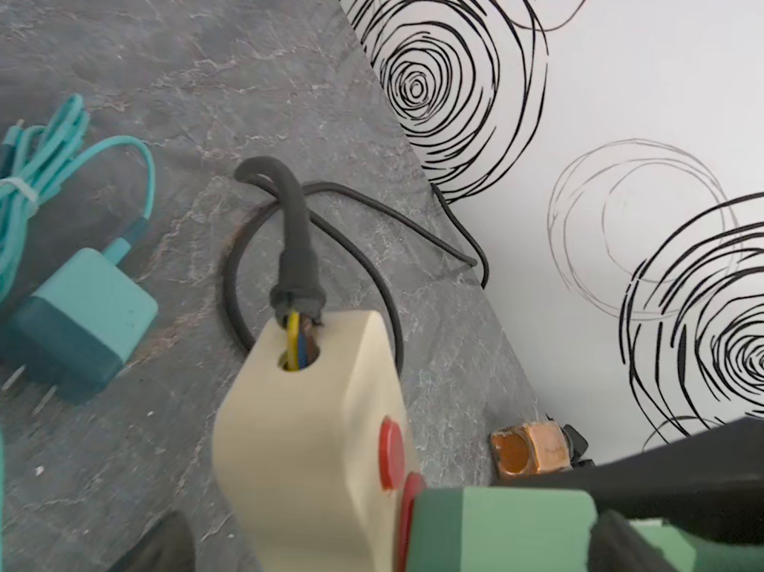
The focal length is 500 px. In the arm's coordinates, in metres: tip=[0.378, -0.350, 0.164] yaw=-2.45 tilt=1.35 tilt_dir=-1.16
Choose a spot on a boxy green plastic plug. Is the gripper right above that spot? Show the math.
Boxy green plastic plug: at (74, 332)
Spot straight below the gripper: (332, 545)
Error right in the picture ≈ -0.034 m
Error up in the picture ≈ 0.079 m
Picture right, in the arm's axes = (cos(yaw), sin(yaw)) = (cos(-2.45), sin(-2.45)) = (-0.770, -0.638)
Picture up, in the arm's axes = (-sin(yaw), cos(yaw)) = (0.638, -0.770)
Move = error right × picture right + error up × picture up = -0.034 × (-0.770, -0.638) + 0.079 × (0.638, -0.770) = (0.077, -0.039) m
New position = tip + move = (0.378, -0.350) + (0.077, -0.039) = (0.455, -0.389) m
Length of the move = √(0.077² + (-0.039)²) = 0.086 m
Lined up (within 0.02 m)? 0.086 ≥ 0.02, so no
